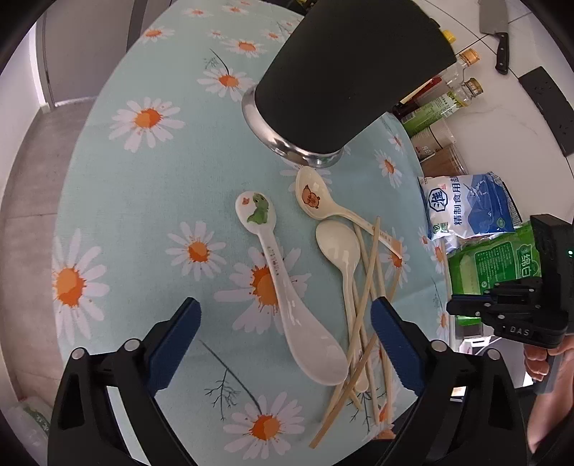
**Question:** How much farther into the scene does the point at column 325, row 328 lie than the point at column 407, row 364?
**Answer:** 9.0 cm.

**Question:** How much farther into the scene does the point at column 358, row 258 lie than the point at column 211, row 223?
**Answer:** 4.2 cm.

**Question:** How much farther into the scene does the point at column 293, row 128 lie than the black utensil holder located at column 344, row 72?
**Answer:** 5.5 cm.

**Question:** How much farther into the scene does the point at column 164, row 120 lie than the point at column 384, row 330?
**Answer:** 4.3 cm.

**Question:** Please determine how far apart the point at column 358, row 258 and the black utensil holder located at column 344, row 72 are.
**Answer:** 14.4 cm.

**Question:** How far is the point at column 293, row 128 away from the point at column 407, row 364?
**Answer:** 17.5 cm.

